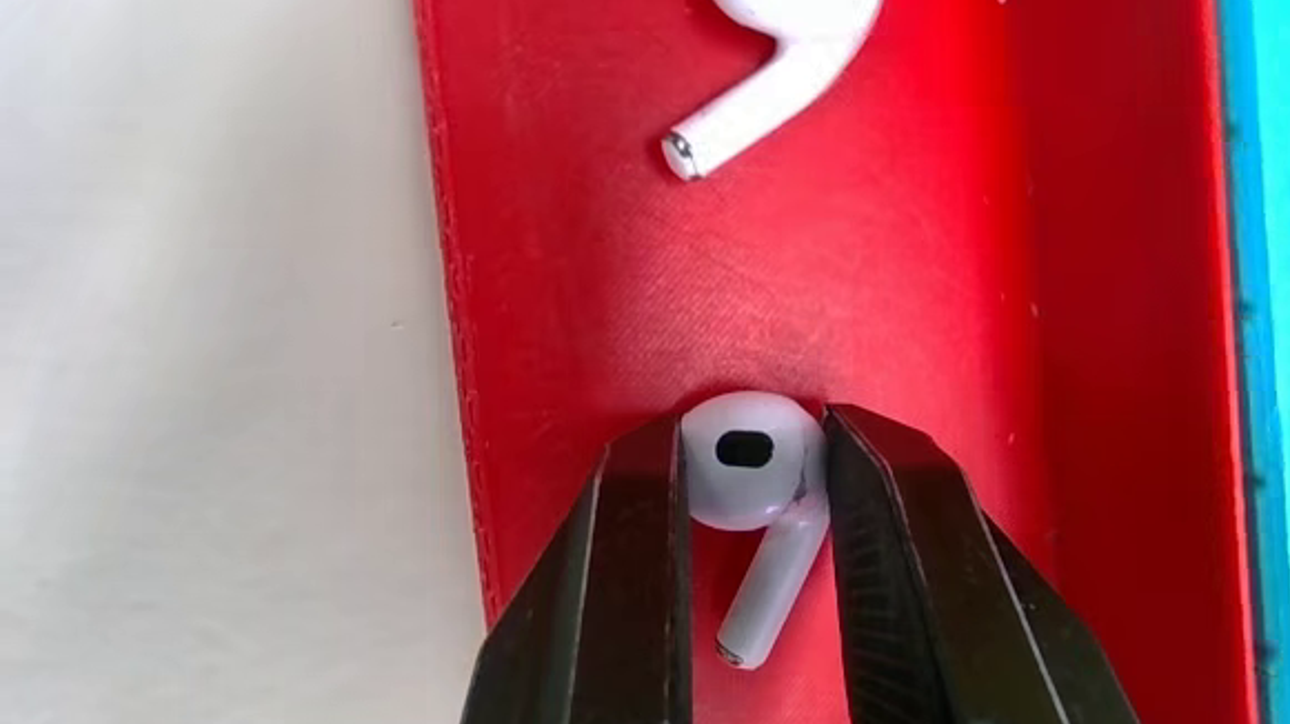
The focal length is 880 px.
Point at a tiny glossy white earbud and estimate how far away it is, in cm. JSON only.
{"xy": [742, 449], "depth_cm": 9.8}
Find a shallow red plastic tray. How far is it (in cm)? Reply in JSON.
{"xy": [1064, 223], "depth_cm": 11.0}
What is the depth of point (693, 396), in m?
0.108
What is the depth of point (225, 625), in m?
0.108
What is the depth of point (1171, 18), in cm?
9.0
